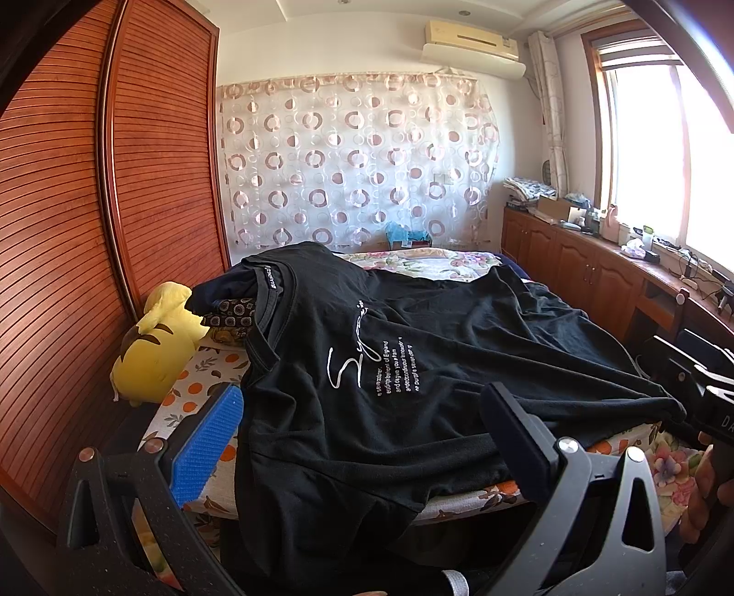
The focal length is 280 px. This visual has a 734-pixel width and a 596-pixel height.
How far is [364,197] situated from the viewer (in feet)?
6.771

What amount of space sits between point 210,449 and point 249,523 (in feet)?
0.502

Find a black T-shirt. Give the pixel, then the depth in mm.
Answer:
[413,349], 353 mm

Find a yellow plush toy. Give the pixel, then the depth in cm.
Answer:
[156, 344], 53.0 cm

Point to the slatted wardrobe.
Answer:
(69, 229)

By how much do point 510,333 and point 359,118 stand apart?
6.604 ft

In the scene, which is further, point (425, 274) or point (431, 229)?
point (431, 229)

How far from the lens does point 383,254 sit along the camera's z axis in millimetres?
1519

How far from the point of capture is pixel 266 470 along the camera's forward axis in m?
0.200

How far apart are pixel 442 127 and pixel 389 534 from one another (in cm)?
232.2

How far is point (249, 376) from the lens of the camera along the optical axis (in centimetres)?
30.2

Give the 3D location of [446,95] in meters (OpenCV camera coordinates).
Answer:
(0.666, -1.632, 1.648)

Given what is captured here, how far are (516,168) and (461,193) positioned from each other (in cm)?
58.8

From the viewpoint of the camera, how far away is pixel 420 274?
1301 mm

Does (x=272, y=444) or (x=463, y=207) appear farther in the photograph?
(x=463, y=207)

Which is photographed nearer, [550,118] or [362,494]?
[362,494]

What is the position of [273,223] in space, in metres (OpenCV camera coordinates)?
(-0.694, -0.674, 2.123)

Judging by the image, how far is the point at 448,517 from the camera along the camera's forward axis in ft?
0.592

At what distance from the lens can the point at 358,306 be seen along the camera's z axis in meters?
0.392

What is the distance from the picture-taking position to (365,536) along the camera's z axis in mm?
174
